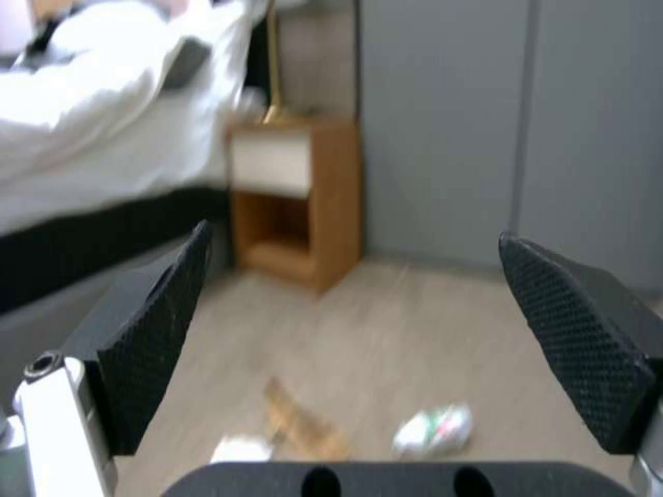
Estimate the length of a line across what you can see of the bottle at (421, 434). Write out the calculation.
Physical size ~ 13.3 cm
Edge pixels: (393, 440), (471, 425)
Size in pixels = sqrt((471 - 393)**2 + (440 - 425)**2) = 79 px
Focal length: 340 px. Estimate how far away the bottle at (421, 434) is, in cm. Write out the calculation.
Depth = focal length * physical size / size in pixels = 340 * 13.3 / 79 = 57.2 cm
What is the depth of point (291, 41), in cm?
122.6
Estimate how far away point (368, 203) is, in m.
1.262
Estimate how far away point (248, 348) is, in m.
0.848
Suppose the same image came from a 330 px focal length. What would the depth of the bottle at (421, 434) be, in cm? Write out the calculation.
Depth = focal length * physical size / size in pixels = 330 * 13.3 / 79 = 55.6 cm
